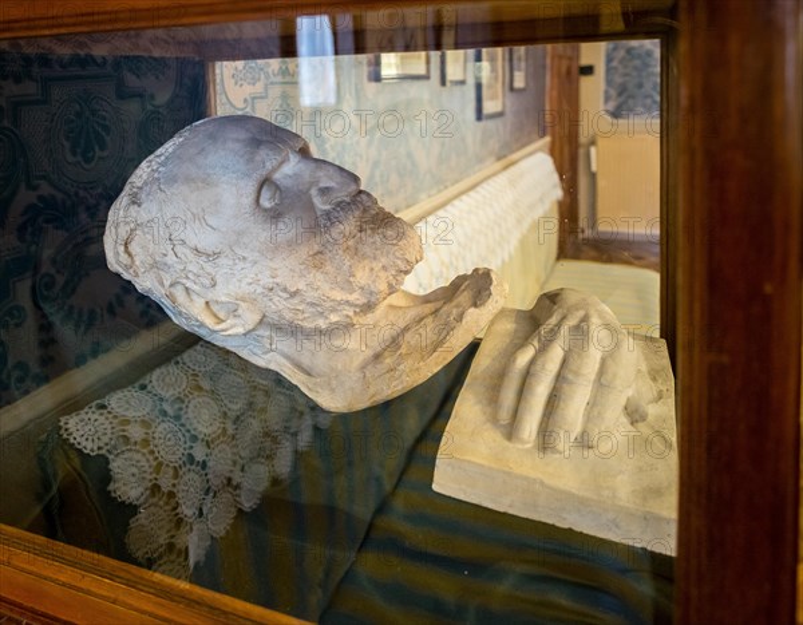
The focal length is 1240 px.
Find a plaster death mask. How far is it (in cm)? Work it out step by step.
Pixel: (288, 264)
Edge pixels: (131, 175), (457, 352)
Apparent size = √((457 - 131)² + (352 - 175)²) = 371 px
Physical size ≈ 32.0 cm
Distance = focal length · physical size / apparent size = 1240 · 32.0 / 371 = 107.0 cm
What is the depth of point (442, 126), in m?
0.958
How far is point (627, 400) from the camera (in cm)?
92.1
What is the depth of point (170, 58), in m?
1.033
